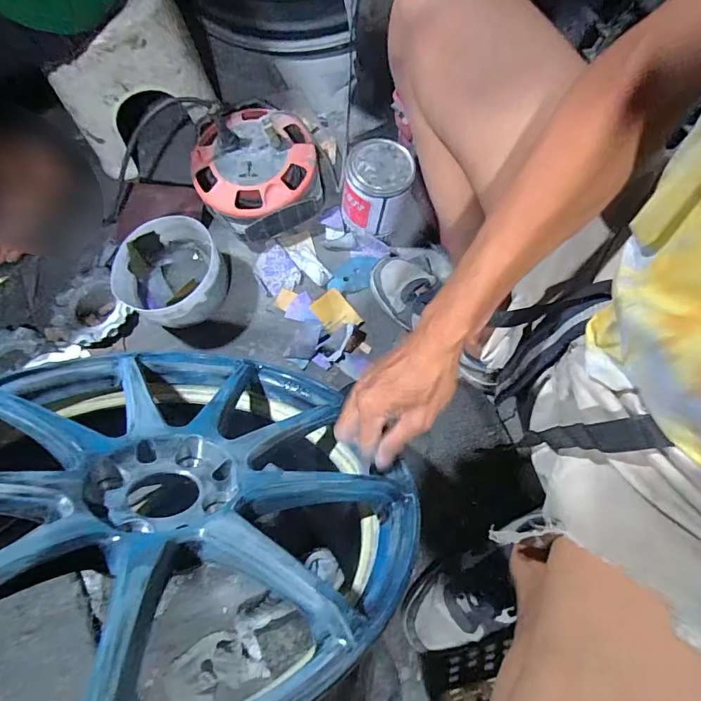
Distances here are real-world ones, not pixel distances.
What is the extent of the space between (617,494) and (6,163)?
88.0cm

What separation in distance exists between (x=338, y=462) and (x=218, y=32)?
852 mm

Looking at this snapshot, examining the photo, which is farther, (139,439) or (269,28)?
(269,28)

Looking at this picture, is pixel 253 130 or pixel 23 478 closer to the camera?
pixel 23 478

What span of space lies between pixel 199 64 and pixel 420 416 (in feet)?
2.253

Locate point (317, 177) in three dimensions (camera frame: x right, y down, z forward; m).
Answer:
(-0.054, -0.278, 0.708)

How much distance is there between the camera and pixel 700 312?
27.5 centimetres

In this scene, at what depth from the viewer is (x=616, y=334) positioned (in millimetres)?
331

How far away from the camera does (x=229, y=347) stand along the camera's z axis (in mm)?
701

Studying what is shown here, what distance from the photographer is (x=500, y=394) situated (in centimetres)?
52.1

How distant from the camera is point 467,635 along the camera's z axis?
55.0 centimetres

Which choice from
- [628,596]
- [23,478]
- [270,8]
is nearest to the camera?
[628,596]

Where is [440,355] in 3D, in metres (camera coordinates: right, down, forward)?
(0.075, 0.004, 0.367)

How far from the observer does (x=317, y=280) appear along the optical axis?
2.367ft

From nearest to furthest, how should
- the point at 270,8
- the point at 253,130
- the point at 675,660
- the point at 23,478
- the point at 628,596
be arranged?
the point at 675,660 < the point at 628,596 < the point at 23,478 < the point at 253,130 < the point at 270,8

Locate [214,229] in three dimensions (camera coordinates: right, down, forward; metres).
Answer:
(-0.232, -0.207, 0.750)

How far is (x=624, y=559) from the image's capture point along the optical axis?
1.018 feet

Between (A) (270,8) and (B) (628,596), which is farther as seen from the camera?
(A) (270,8)

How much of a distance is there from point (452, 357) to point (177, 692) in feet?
1.880

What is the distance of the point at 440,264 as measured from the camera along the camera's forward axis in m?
0.750

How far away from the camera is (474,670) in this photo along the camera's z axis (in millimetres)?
583

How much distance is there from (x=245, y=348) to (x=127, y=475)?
0.326 metres

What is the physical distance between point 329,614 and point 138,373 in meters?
0.335
